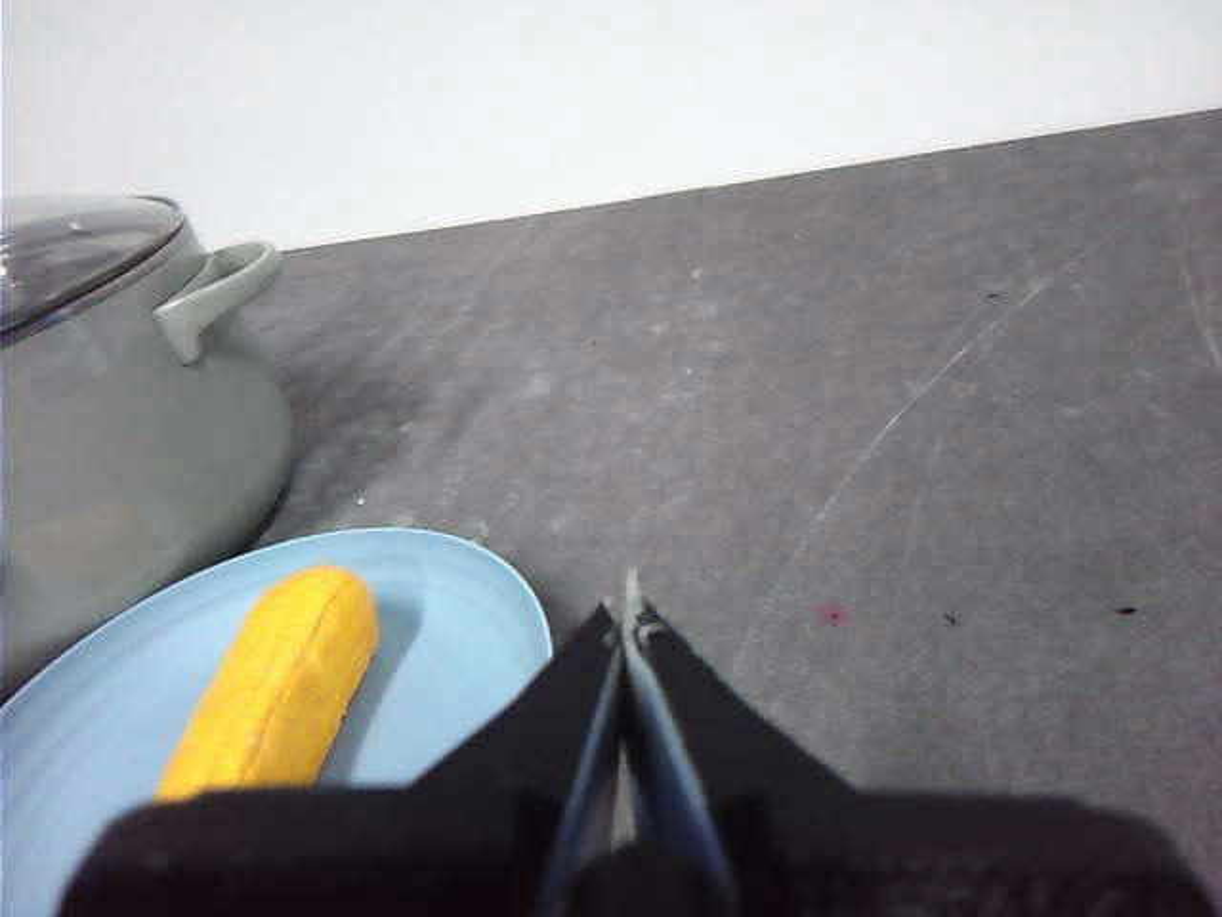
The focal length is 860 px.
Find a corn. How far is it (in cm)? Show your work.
Pixel: (270, 715)
Edge pixels: (219, 669), (339, 727)
Size in pixels = sqrt((339 - 219)^2 + (727 - 669)^2) = 133 px
Physical size: about 4.1 cm
Depth = focal length * physical size / size in pixels = 860 * 4.1 / 133 = 26.5 cm
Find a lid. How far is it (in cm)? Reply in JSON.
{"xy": [111, 234], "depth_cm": 43.7}
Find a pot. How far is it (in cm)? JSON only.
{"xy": [146, 411], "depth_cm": 32.6}
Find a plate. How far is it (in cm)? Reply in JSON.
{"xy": [90, 730], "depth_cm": 30.3}
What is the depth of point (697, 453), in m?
0.395
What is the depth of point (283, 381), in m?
0.563
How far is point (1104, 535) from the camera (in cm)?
30.0
